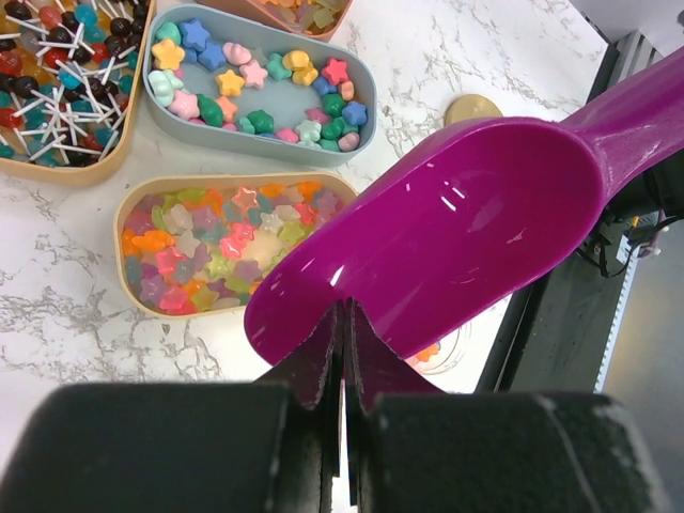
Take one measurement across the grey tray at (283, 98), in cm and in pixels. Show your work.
Physical size ≈ 10.7 cm
Edge pixels: (247, 153), (272, 29)
Size in pixels = √((272 - 247)² + (153 - 29)²) = 126 px
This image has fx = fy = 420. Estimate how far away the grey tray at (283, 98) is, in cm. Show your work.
Depth = focal length · physical size / size in pixels = 420 · 10.7 / 126 = 35.7 cm
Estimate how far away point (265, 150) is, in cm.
35.0
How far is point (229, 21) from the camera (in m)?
0.337
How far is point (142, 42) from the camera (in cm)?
30.1
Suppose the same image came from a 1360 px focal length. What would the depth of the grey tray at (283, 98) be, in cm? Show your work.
Depth = focal length · physical size / size in pixels = 1360 · 10.7 / 126 = 115.5 cm
